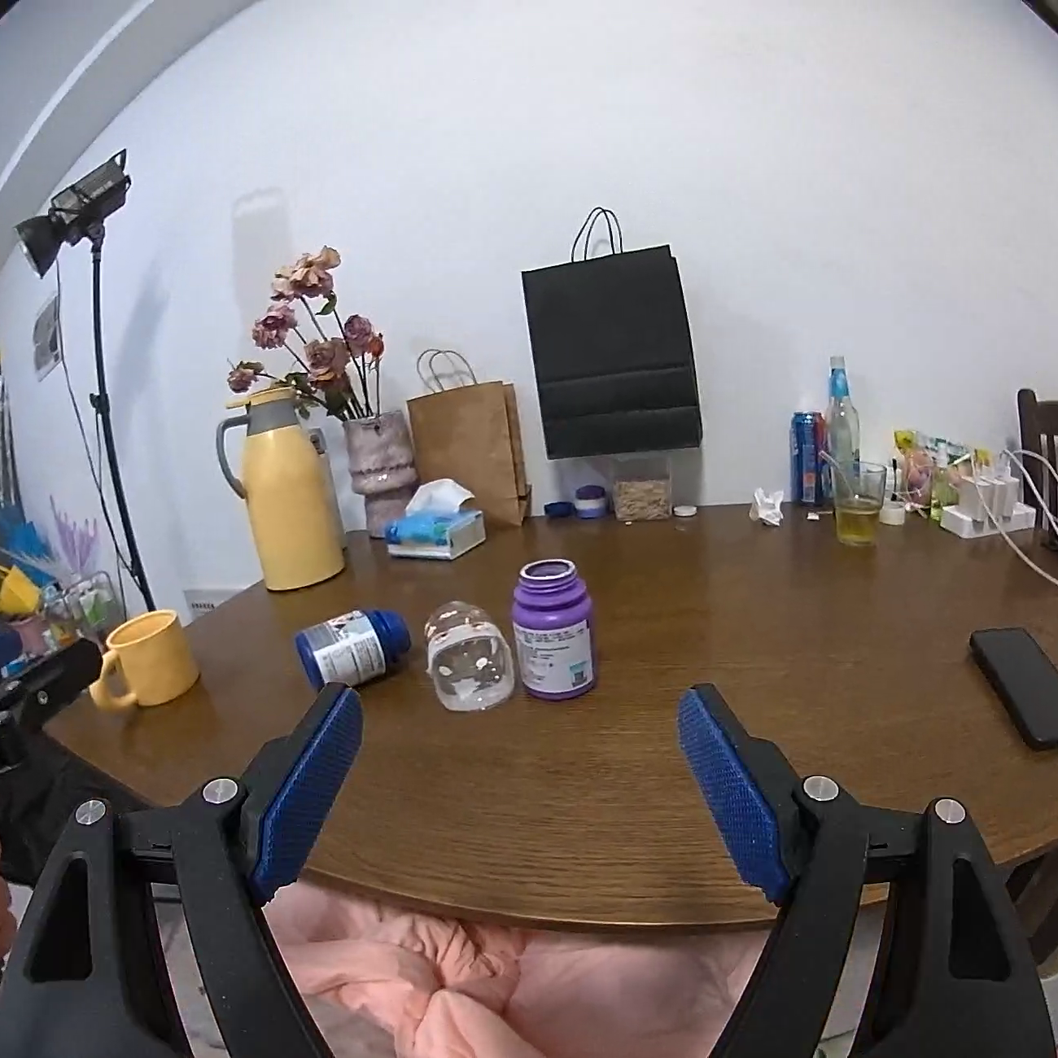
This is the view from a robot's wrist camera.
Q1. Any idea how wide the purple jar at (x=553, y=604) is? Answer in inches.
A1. Around 2.2 inches

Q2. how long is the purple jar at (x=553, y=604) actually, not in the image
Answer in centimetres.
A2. Around 10.8 centimetres

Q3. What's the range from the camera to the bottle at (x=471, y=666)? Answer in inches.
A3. Around 14.2 inches

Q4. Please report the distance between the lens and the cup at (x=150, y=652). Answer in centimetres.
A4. Around 40.4 centimetres

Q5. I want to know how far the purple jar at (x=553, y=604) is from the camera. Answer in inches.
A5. Around 13.9 inches

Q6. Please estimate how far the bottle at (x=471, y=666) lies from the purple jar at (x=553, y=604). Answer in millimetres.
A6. Around 76 millimetres

